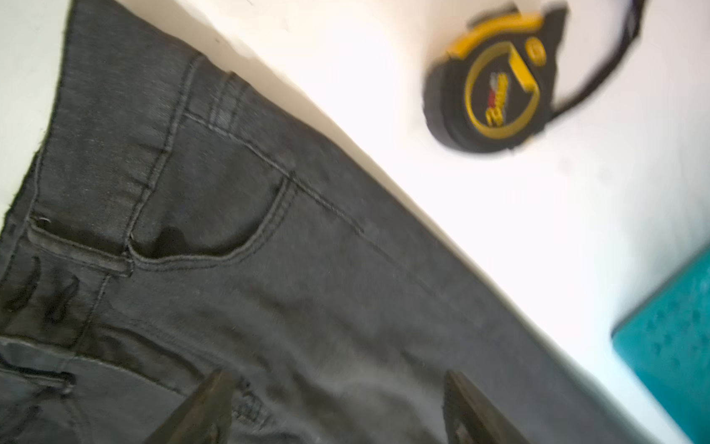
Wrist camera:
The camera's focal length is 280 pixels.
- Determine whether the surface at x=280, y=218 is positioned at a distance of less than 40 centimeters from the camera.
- Yes
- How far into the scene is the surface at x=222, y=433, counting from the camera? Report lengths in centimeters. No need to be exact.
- About 8 centimeters
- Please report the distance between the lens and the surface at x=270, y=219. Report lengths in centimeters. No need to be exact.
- About 17 centimeters
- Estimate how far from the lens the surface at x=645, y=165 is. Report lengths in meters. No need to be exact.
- About 0.20 meters
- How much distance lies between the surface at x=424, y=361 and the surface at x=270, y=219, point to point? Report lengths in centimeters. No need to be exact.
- About 17 centimeters
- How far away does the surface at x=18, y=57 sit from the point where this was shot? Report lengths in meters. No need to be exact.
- About 0.14 meters
